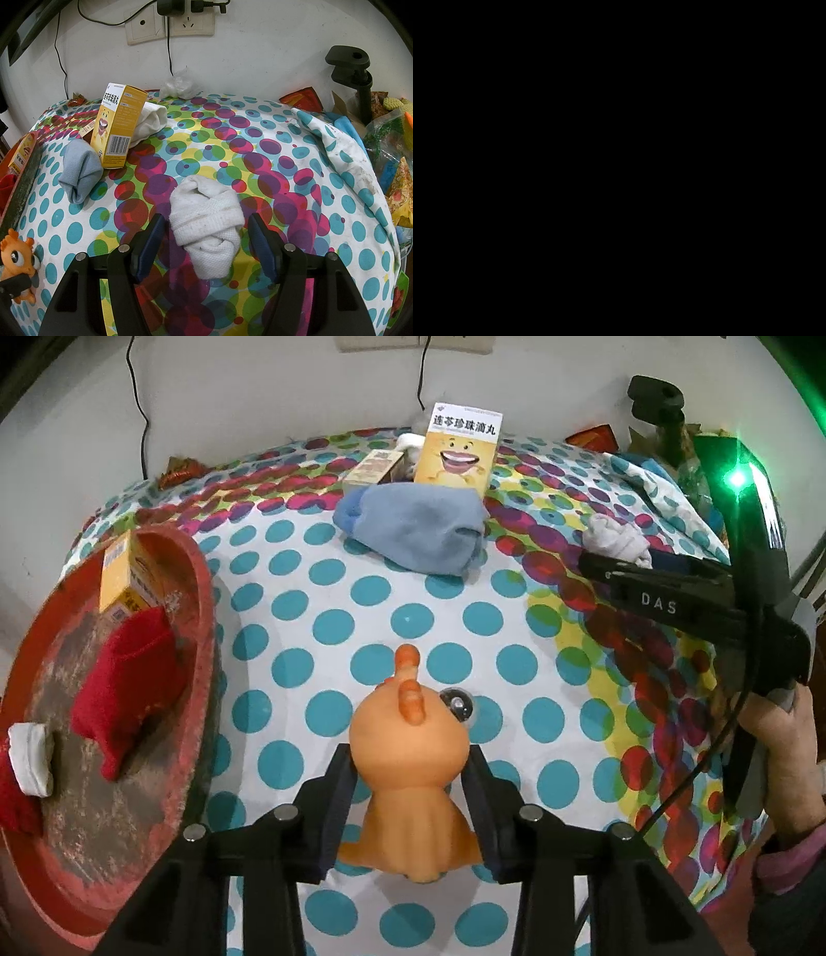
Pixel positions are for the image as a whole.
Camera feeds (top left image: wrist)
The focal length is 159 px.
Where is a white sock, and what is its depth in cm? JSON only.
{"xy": [206, 222], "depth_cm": 9.0}
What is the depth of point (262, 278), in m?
0.094
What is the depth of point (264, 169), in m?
0.158
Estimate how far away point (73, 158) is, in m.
0.109
